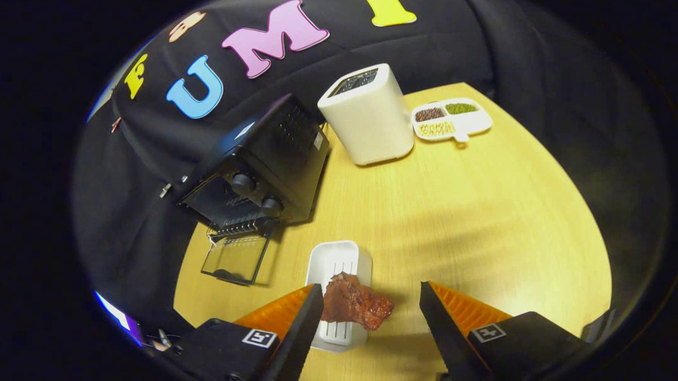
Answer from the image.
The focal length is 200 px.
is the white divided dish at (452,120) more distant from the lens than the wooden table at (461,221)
yes
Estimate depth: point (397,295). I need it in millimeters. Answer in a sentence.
Point (397,295) sits about 204mm away.
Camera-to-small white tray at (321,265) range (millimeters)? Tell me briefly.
About 249mm from the camera.
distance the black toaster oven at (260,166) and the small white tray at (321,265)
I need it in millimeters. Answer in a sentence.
It comes to 179mm.
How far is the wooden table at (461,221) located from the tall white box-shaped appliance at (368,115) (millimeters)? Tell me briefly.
222mm or so.
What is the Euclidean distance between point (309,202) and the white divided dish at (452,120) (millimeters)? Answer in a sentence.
I get 324mm.
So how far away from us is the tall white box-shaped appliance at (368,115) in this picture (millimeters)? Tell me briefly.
Close to 294mm.
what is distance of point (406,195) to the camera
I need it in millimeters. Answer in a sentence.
It's 297mm away.
